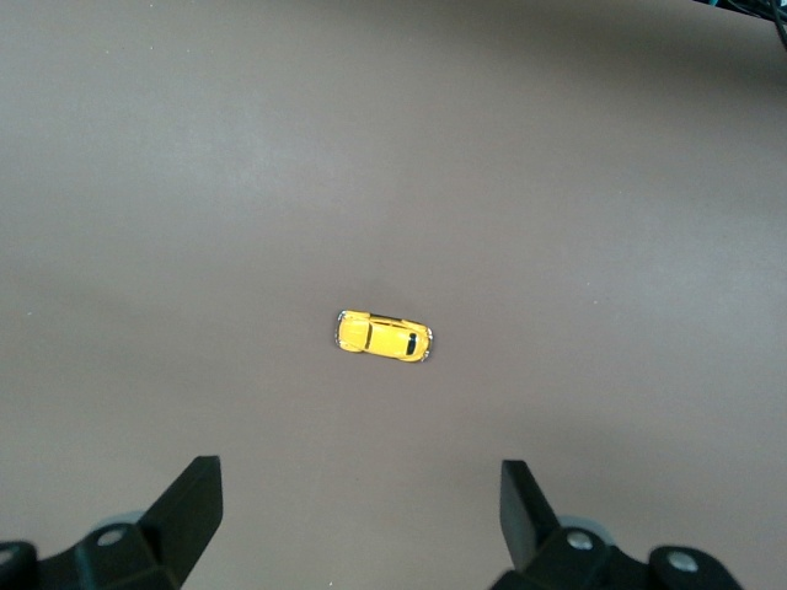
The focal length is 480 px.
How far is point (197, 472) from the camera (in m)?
0.136
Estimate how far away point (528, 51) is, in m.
0.541
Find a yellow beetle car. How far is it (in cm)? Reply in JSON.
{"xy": [362, 331], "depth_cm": 54.5}
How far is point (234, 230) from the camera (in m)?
0.574
